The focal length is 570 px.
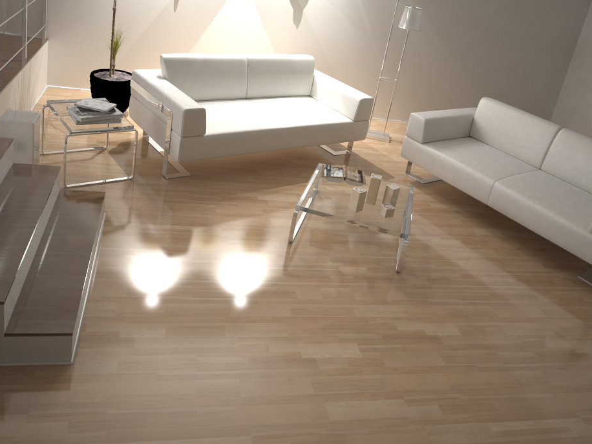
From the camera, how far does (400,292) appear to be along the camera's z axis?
3.30m

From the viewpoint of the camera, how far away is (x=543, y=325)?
3266 mm

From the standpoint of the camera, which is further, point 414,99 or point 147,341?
point 414,99

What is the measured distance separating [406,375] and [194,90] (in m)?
2.65

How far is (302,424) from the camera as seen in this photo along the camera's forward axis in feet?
7.89

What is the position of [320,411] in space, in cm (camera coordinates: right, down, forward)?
(10, 76, 248)

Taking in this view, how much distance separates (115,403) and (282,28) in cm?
399

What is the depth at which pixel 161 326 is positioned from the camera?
8.99ft

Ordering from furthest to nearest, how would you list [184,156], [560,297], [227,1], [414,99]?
[414,99] > [227,1] > [184,156] > [560,297]

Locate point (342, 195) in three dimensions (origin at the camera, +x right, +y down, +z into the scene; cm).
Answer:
(30, -17, 368)

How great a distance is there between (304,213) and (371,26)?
2.60m

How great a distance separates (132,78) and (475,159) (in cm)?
269

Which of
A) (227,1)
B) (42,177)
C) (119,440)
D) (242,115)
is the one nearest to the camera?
(119,440)

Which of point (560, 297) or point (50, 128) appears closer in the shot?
point (560, 297)

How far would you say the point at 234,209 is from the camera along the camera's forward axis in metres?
3.80

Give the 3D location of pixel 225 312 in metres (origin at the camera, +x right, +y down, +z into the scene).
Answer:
(-0.34, 0.43, 2.90)

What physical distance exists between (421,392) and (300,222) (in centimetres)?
144

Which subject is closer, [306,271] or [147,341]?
[147,341]

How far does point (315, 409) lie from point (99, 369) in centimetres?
90

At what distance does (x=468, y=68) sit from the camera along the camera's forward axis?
5.95 m

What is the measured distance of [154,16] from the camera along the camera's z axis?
5056 mm

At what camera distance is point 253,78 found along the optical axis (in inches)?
181

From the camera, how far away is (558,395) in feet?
9.19
